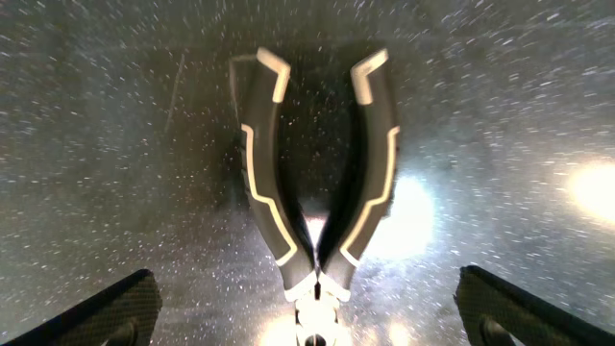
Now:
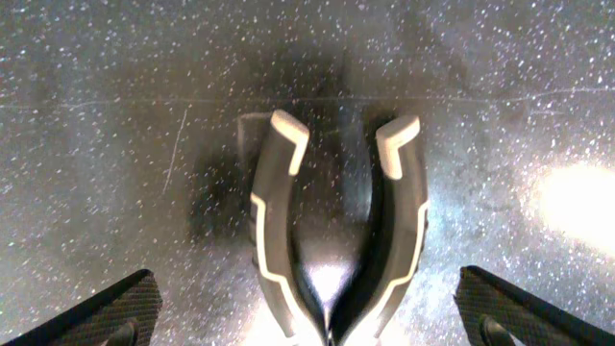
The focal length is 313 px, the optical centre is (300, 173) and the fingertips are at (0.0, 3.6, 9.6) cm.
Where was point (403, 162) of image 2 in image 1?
[372, 89]
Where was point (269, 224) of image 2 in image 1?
[257, 148]
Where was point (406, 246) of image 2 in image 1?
[379, 165]
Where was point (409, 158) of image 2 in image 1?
[379, 86]
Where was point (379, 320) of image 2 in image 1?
[358, 240]
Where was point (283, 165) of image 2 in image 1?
[268, 95]
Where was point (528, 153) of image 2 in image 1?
[492, 87]
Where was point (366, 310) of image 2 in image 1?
[347, 232]
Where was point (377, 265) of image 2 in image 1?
[355, 191]
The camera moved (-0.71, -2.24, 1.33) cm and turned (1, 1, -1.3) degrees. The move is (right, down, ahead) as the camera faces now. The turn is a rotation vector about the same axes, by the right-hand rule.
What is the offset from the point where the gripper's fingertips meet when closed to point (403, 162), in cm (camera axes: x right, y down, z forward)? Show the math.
Same point in image 1: (372, 89)
Lens distortion: small
With the camera's turn undone = (372, 89) rotated by (-1, -1, 1.3) degrees = (368, 97)
Shift in y = 97 - 162 = -65 px
Pixels from centre = 97 - 173 = -76 px
Depth = (focal length * move down - pixels from centre * move ahead) / shift = (313 * (-2.24) - (-76) * 1.33) / (-65) = (-701.12 - (-101.08)) / (-65) = -600.04 / (-65) = 9.2 cm
Right of the camera = (x - centre x) * depth / focal length = (403 - 300) * 9.2 / 313 = 3.0 cm
Down from the camera = (y - centre y) * depth / focal length = (162 - 173) * 9.2 / 313 = -0.3 cm
Offset = (right, down, depth) - fingertips = (3.0, -0.3, 9.2) - (0.0, 3.6, 9.6) = (3.0, -3.9, -0.4) cm
Between the fingers? no
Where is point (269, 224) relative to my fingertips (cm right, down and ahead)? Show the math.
Same point in image 1: (257, 148)
Lens distortion: small
With the camera's turn undone = (257, 148) rotated by (-1, -1, 1.3) degrees = (252, 152)
Shift in y = 152 - 224 = -72 px
Pixels from centre = 152 - 173 = -21 px
Depth = (focal length * move down - pixels from centre * move ahead) / shift = (313 * (-2.24) - (-21) * 1.33) / (-72) = (-701.12 - (-27.93)) / (-72) = -673.19 / (-72) = 9.3 cm
Right of the camera = (x - centre x) * depth / focal length = (269 - 300) * 9.3 / 313 = -0.9 cm
Down from the camera = (y - centre y) * depth / focal length = (224 - 173) * 9.3 / 313 = 1.5 cm
Offset = (right, down, depth) - fingertips = (-0.9, 1.5, 9.3) - (0.0, 3.6, 9.6) = (-0.9, -2.1, -0.3) cm
Between the fingers? no
